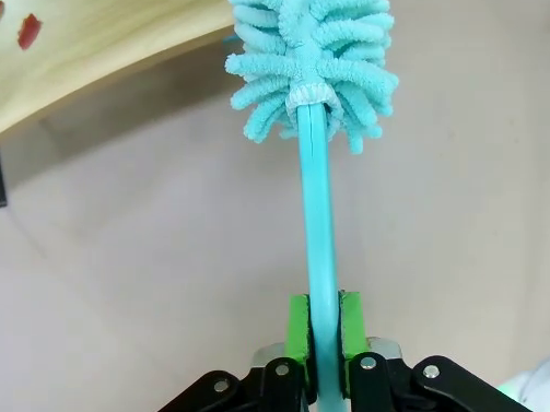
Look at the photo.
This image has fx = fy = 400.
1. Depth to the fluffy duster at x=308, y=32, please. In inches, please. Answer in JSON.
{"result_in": 5.0}
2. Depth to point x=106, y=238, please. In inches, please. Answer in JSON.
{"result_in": 15.3}
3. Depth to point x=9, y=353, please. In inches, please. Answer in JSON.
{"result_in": 15.2}
